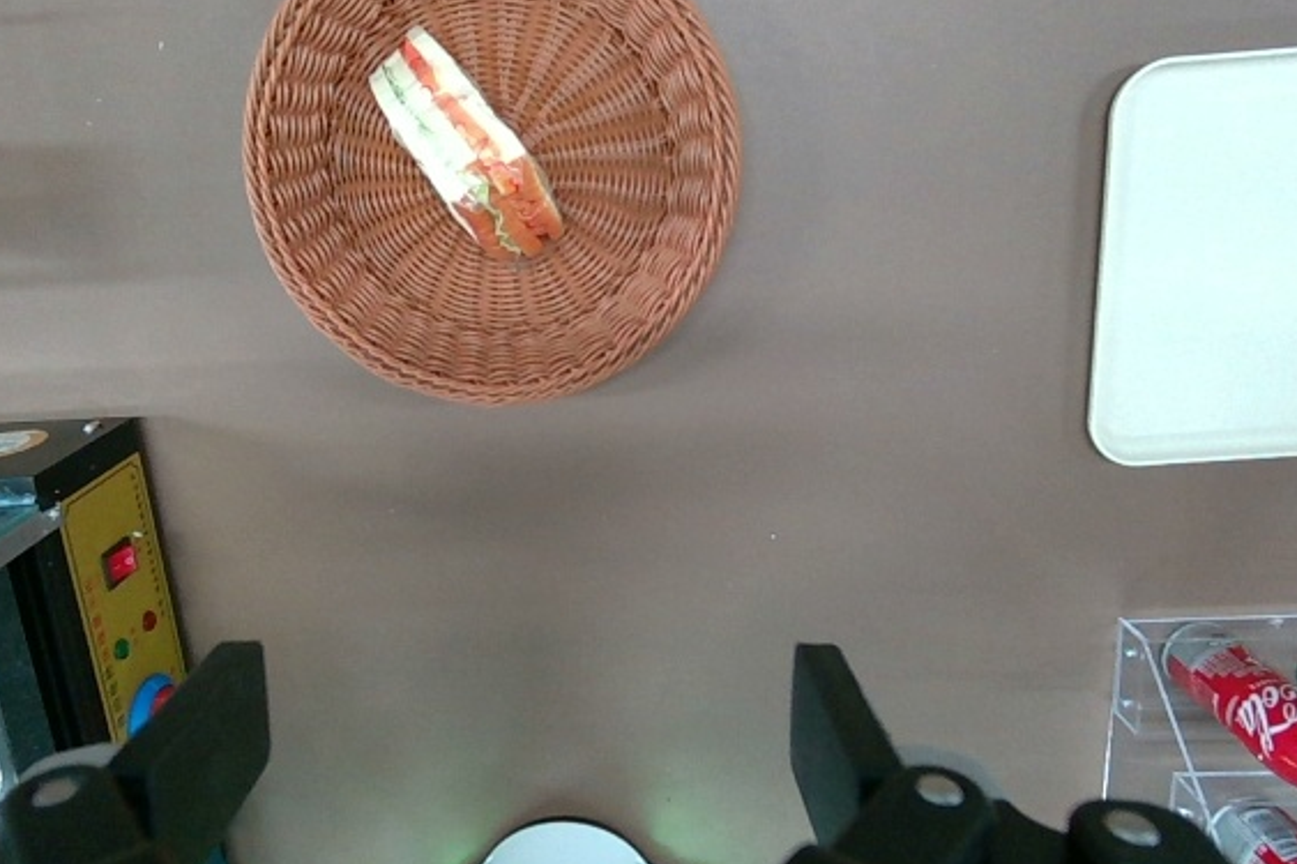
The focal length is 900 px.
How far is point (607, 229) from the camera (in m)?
0.575
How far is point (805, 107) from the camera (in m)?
0.562
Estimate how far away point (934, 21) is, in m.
0.547
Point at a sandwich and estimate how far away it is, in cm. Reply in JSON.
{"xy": [466, 144], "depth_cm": 46.5}
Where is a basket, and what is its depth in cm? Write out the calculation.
Location: (634, 254)
Endpoints: (243, 149), (740, 149)
Apparent size = 740 − 243 = 497 px
True size ≈ 29.2 cm
Depth = focal length × true size ÷ apparent size = 900 × 29.2 ÷ 497 = 52.9 cm
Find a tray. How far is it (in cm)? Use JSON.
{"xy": [1219, 245], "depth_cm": 57.3}
